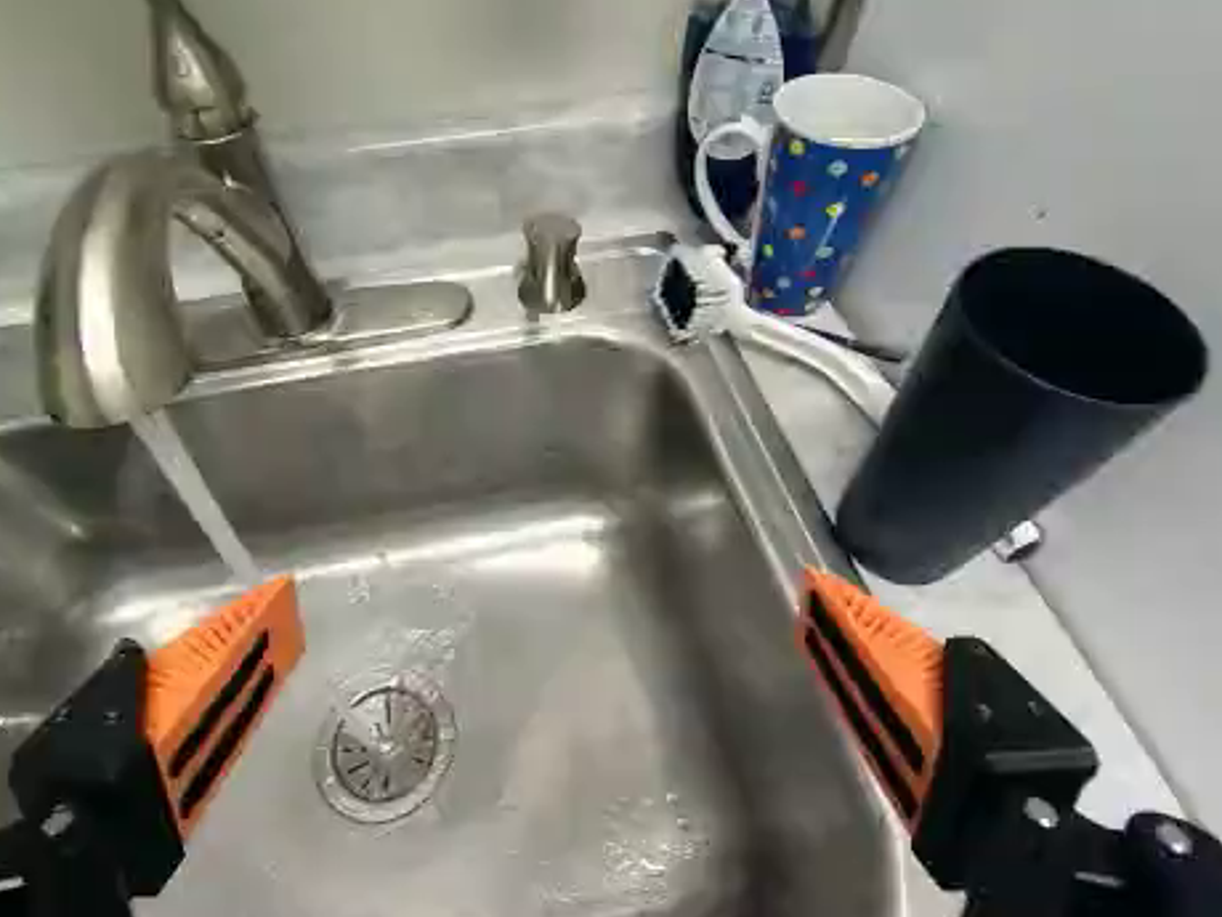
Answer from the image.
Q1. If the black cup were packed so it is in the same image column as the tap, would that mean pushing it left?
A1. yes

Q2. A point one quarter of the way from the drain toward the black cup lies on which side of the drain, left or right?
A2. right

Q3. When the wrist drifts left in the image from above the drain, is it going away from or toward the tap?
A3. toward

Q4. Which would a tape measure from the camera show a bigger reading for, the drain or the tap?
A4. the drain

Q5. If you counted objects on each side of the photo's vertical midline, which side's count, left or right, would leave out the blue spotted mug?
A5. left

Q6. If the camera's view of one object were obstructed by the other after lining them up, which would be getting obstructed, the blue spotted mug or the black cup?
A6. the blue spotted mug

